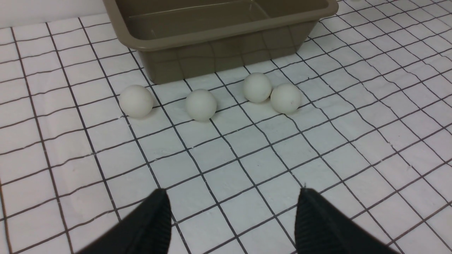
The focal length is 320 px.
Q: Hey, how wide's the ball at (200, 101)? Roughly is fine.
A: 4 centimetres.
Q: Let me know the depth of the ball at (200, 101). Roughly is fine.
A: 40 centimetres.
